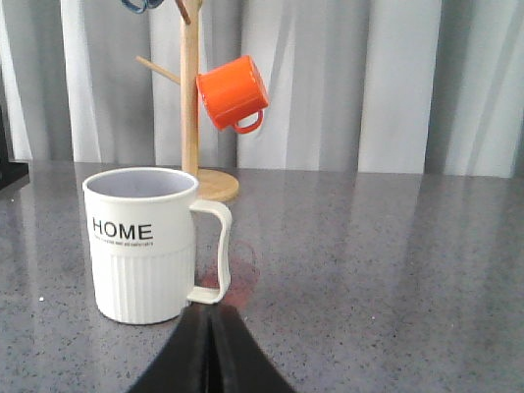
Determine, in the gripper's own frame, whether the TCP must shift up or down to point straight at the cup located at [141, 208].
down
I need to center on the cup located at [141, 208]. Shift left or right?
left
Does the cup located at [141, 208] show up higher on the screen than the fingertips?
yes
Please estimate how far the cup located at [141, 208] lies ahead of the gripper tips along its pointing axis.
19.7 cm
